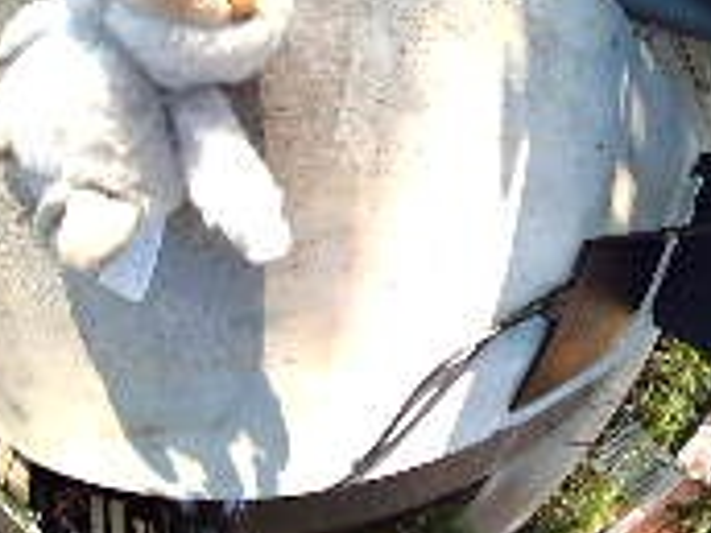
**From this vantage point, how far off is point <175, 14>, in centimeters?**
I'd say 6.0 cm.

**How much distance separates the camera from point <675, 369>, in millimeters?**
Approximately 2550 mm.

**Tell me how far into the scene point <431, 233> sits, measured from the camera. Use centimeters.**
Maybe 20.1 cm.

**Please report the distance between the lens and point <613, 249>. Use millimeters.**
The depth is 296 mm.

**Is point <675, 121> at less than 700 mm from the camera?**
Yes.

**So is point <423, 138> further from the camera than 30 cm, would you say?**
No.

